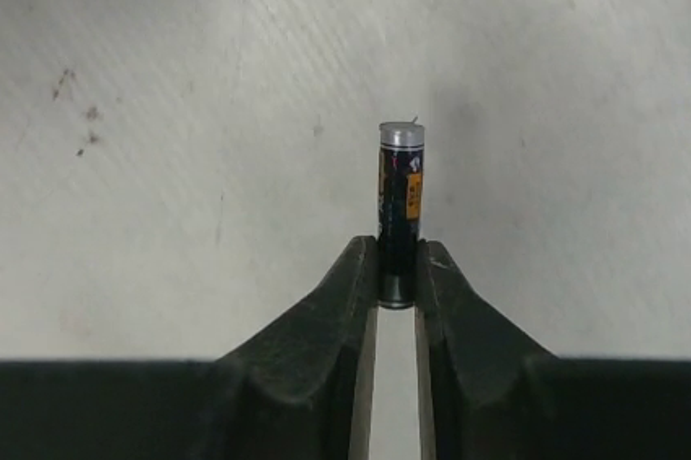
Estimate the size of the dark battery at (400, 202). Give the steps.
True span ≈ 4.1 cm
Endpoints: (398, 308), (402, 122)
Apparent span = √((402 − 398)² + (308 − 122)²) = 186 px
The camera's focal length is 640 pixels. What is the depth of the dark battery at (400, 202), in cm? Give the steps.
Distance from the camera = focal length × true span / apparent span = 640 × 4.1 / 186 = 14.1 cm
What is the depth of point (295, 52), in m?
0.166
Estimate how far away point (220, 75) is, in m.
0.170
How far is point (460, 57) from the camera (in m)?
0.163
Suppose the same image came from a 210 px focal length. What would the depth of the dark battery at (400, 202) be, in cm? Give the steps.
Distance from the camera = focal length × true span / apparent span = 210 × 4.1 / 186 = 4.6 cm
